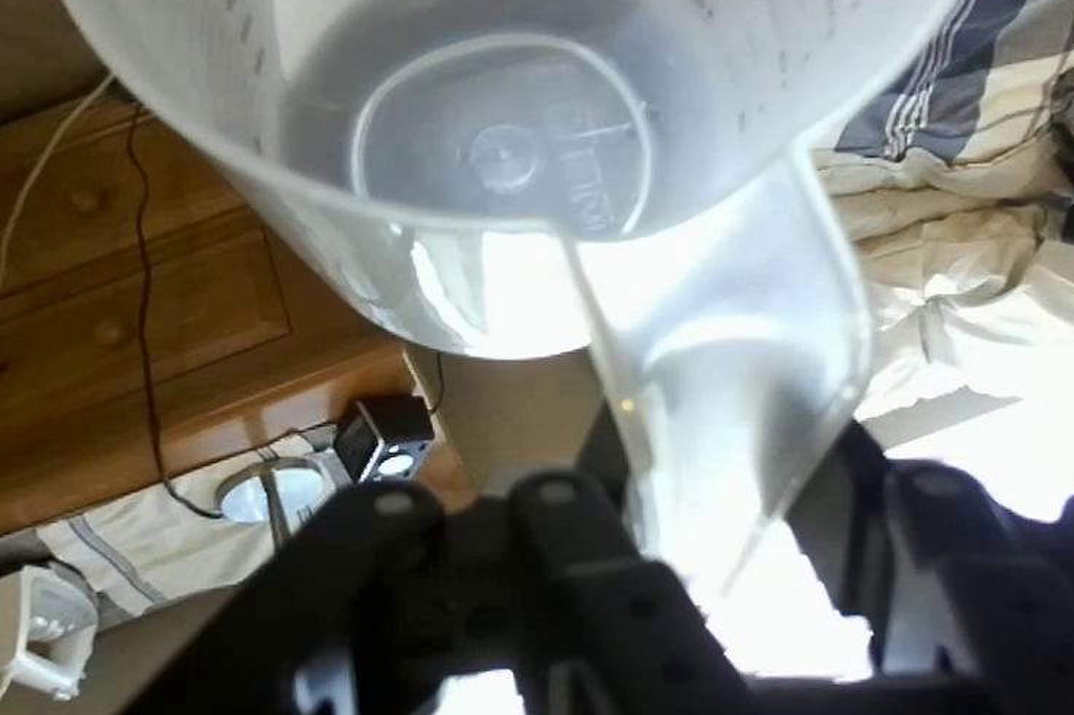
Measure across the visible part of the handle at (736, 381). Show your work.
Actual size: about 3.4 cm
Endpoints: (613, 408), (869, 353)
Size in the image = sqrt((869 - 613)^2 + (408 - 353)^2) = 262 px
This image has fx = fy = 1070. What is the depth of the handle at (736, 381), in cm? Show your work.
Depth = focal length * actual size / size in the image = 1070 * 3.4 / 262 = 13.9 cm
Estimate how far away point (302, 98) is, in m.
0.23
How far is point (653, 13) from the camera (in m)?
0.23
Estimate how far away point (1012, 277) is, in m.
1.40
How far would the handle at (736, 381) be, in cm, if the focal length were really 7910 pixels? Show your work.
Depth = focal length * actual size / size in the image = 7910 * 3.4 / 262 = 102.6 cm
